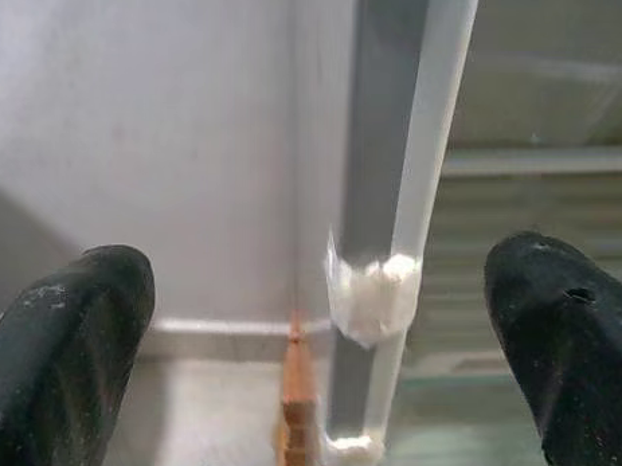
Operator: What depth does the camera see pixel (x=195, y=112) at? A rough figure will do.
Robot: About 63 cm.
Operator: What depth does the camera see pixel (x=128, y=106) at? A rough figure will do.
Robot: About 63 cm.
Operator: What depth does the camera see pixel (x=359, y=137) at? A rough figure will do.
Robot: About 17 cm.
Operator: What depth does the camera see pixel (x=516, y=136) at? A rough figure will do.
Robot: About 28 cm.
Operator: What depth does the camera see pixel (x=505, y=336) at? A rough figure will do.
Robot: About 9 cm.
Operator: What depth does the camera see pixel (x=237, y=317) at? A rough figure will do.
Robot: About 85 cm.
